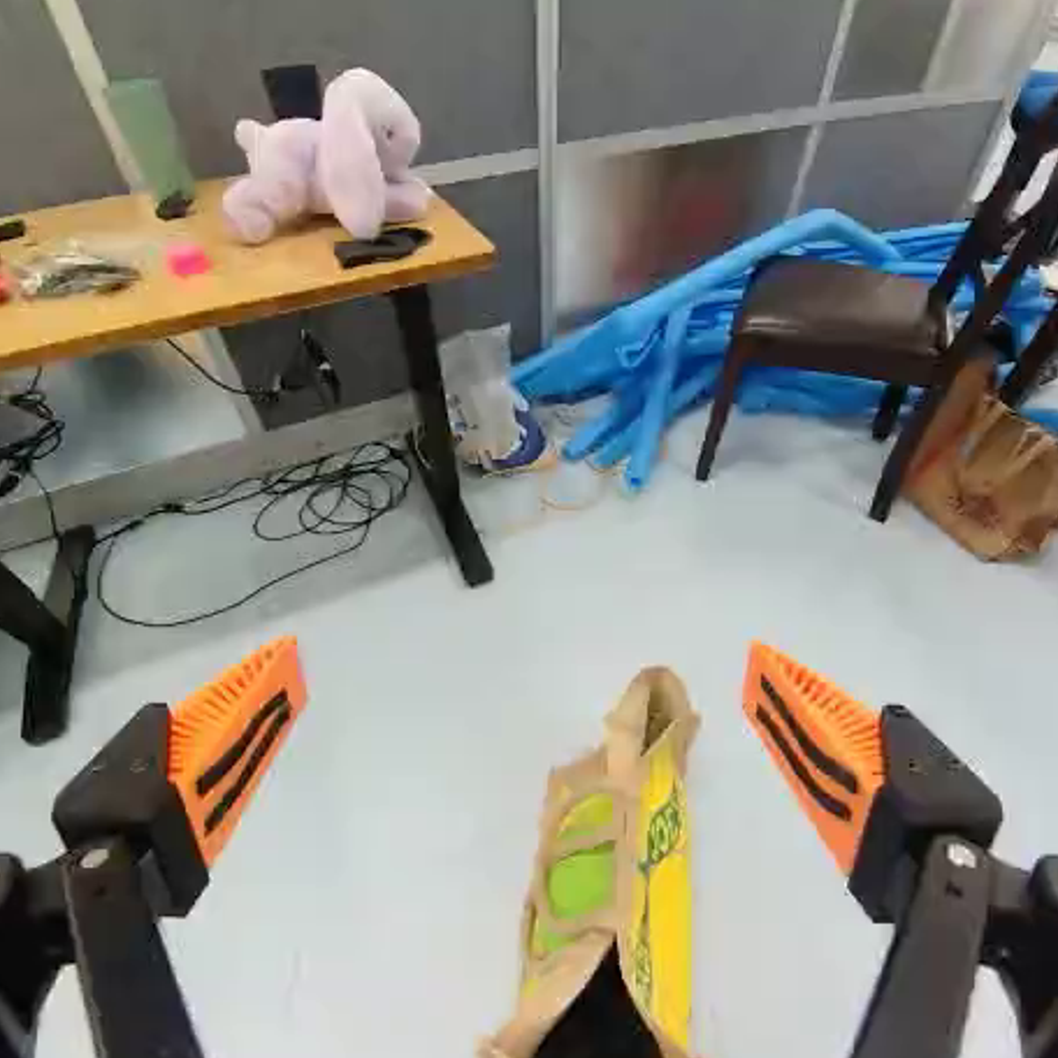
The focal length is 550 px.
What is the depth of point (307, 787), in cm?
95.5
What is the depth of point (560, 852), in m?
0.783
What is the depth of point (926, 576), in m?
1.214
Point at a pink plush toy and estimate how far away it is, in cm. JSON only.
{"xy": [339, 165], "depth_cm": 68.9}
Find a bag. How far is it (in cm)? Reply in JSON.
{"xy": [994, 479], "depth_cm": 117.9}
